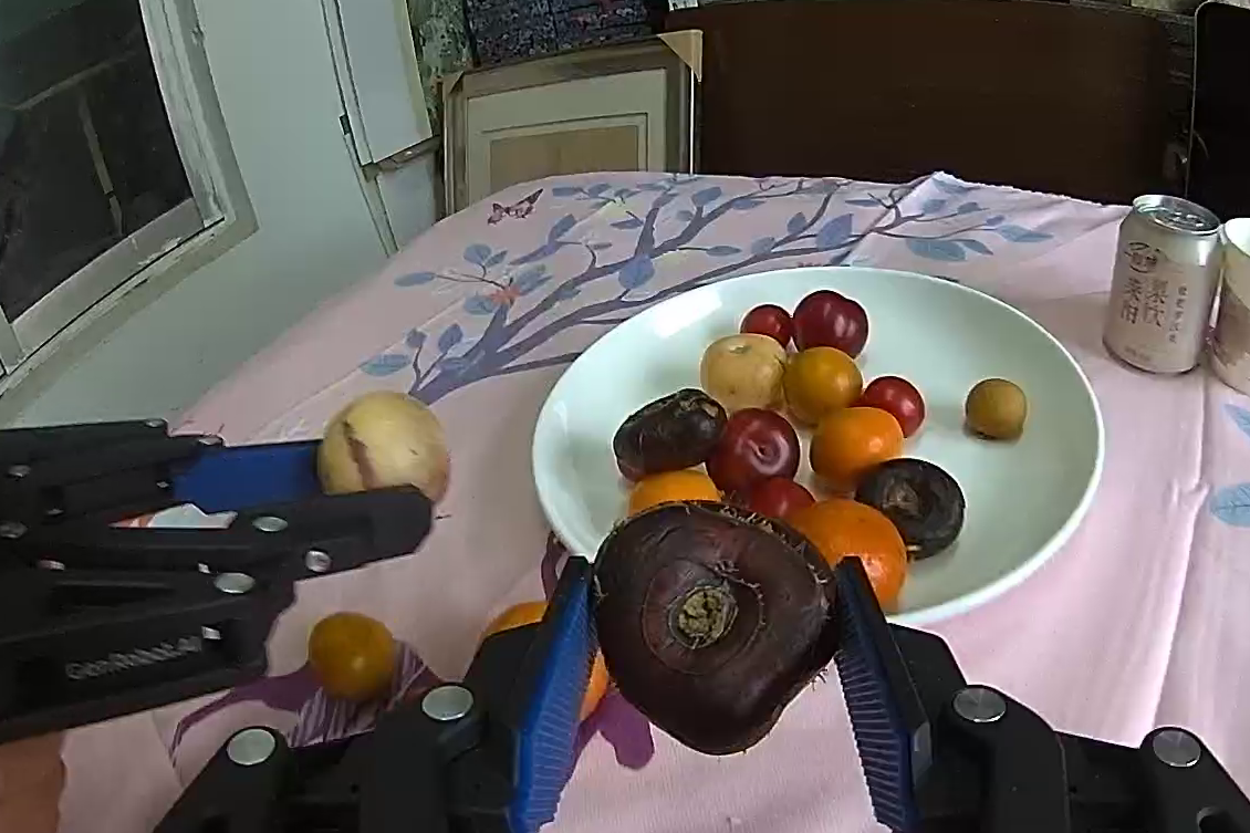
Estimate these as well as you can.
(1) If the red round fruit near (758,445) were nudged slightly to the right in the image, would the gap between it and the drink can near (1169,240) in the photo shrink?
Solution: yes
(2) If you cut the photo in half but wanted to keep the part of the white plate near (943,335), which half would you throw away, right or left?
Solution: left
(3) Is it true or false that the red round fruit near (758,445) lies on the side of the drink can near (1169,240) opposite the right?
Solution: true
